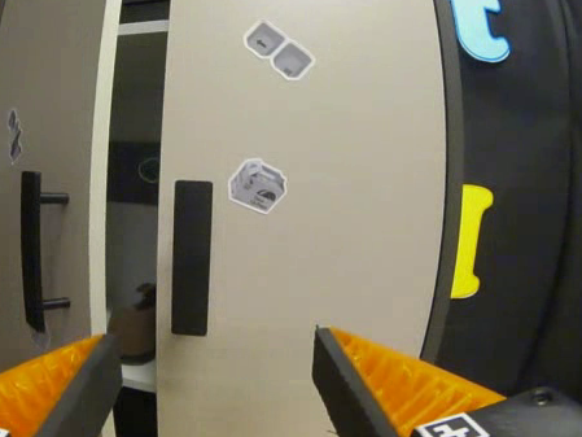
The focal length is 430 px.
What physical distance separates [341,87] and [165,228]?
0.178 m

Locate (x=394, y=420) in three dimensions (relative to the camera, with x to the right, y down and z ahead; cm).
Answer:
(2.9, 5.9, 9.2)

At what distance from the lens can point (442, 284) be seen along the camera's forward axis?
1.034 feet

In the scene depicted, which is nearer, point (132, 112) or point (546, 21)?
point (132, 112)

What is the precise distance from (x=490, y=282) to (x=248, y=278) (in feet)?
2.740

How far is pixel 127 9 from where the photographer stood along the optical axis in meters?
0.634

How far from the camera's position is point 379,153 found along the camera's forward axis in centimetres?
30.7

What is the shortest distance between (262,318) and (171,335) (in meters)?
0.073

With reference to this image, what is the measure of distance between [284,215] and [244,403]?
18.7 centimetres

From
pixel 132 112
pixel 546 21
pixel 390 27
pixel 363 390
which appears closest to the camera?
pixel 363 390

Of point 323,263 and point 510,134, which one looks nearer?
point 323,263

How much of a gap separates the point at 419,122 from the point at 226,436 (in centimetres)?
34.4

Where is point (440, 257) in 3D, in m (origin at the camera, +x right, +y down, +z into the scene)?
(0.120, 0.038, 0.314)

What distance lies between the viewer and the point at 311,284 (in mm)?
314

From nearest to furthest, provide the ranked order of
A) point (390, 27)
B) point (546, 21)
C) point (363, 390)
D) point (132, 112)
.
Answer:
point (363, 390) → point (390, 27) → point (132, 112) → point (546, 21)

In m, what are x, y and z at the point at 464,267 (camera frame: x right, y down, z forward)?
(0.427, 0.149, 0.944)

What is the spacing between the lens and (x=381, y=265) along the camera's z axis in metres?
0.315

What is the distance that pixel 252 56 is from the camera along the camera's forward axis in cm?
28.5

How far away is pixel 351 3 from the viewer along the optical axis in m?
0.289

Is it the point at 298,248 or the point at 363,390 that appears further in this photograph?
the point at 298,248

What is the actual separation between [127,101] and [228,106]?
474 millimetres

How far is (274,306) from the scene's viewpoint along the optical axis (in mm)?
313

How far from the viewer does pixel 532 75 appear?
0.854 meters
